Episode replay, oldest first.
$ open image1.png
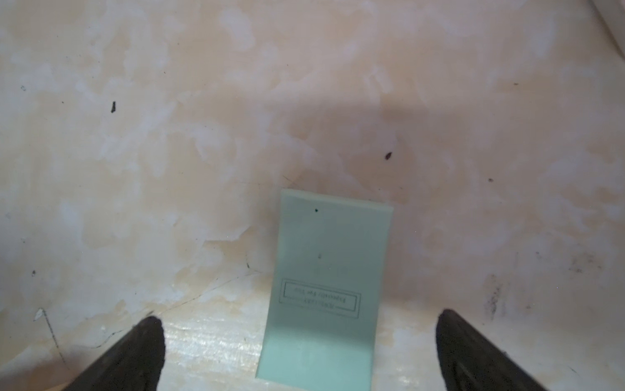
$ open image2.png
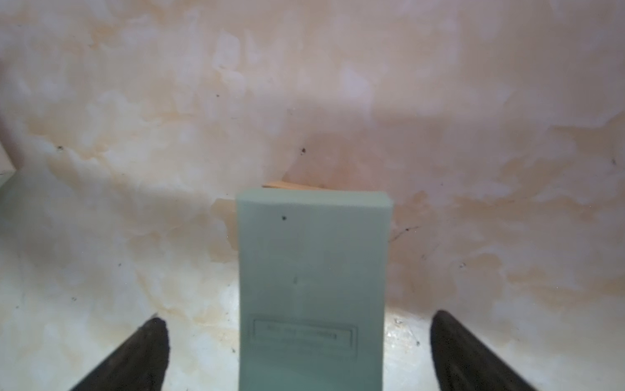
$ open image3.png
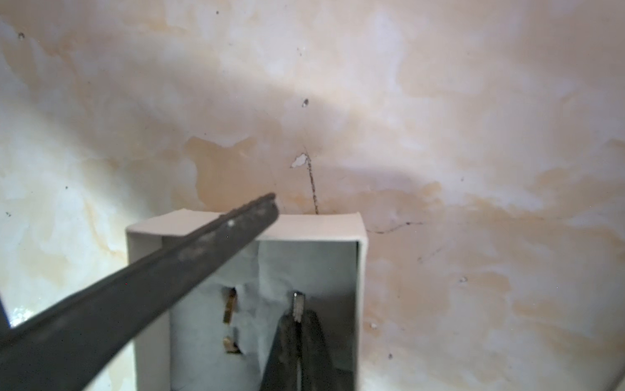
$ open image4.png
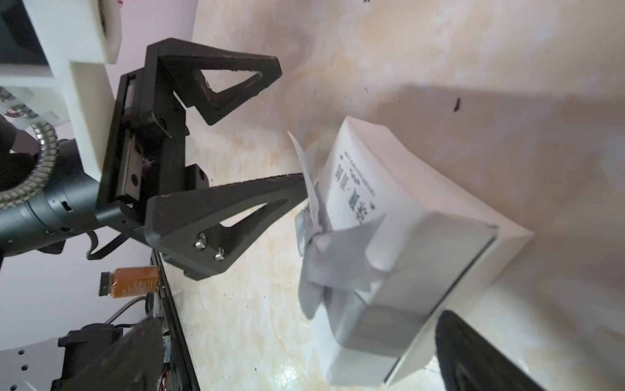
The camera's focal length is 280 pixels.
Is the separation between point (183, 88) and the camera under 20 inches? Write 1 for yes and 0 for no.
1
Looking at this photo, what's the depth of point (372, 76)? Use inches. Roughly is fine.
around 7 inches
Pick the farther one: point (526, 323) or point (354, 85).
point (354, 85)
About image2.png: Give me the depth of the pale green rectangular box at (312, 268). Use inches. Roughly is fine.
around 4 inches
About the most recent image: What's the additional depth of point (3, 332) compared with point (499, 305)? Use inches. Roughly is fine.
around 19 inches
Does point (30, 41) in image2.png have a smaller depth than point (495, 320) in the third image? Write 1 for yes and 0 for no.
0
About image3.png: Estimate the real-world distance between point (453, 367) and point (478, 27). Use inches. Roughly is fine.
around 5 inches
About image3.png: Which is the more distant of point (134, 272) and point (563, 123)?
point (563, 123)
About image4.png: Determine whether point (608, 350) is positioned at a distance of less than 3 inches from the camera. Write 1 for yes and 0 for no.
0
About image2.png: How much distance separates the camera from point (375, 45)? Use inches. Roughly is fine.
around 5 inches
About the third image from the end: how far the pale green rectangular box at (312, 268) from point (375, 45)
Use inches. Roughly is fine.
around 4 inches
